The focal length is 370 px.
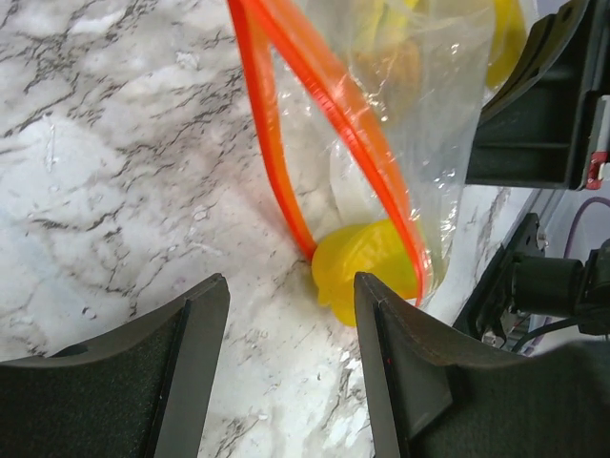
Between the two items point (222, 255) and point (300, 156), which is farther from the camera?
point (300, 156)

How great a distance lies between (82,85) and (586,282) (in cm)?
41.5

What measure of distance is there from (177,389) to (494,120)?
0.713ft

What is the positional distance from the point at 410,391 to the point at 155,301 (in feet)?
0.401

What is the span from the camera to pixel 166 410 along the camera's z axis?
0.083 metres

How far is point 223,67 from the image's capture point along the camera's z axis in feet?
0.586

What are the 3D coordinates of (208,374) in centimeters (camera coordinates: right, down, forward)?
(-3.2, 4.4, 11.8)

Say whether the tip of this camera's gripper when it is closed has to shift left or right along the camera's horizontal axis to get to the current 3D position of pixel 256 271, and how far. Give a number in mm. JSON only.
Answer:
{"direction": "left", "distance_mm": 20}

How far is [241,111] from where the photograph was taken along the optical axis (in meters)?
0.186

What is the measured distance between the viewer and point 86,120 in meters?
0.141

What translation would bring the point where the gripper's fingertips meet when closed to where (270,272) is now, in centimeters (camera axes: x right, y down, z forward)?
(-1.3, 0.2, 5.1)

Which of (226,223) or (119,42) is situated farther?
(226,223)

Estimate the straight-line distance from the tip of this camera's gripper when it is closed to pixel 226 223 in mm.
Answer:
52

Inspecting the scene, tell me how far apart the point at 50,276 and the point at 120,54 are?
90 mm

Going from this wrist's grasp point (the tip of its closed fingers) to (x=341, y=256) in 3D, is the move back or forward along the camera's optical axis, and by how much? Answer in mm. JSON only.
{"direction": "forward", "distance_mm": 45}

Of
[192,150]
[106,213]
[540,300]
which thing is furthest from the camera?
[540,300]

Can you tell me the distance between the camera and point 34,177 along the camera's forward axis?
0.428 ft

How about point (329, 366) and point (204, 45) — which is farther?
point (329, 366)

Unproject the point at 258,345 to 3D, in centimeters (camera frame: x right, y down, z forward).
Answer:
(-2.6, 5.9, 19.7)

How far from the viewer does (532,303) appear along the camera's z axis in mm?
380

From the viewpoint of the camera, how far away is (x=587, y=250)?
0.635 m

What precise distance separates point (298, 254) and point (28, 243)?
0.411ft

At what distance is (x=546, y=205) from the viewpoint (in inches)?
19.53

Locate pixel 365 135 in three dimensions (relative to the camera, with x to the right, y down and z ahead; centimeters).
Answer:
(1.9, -3.2, 12.1)

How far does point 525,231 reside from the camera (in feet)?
1.409

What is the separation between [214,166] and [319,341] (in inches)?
4.74

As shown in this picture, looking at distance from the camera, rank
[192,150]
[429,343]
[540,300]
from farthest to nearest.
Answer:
[540,300], [192,150], [429,343]
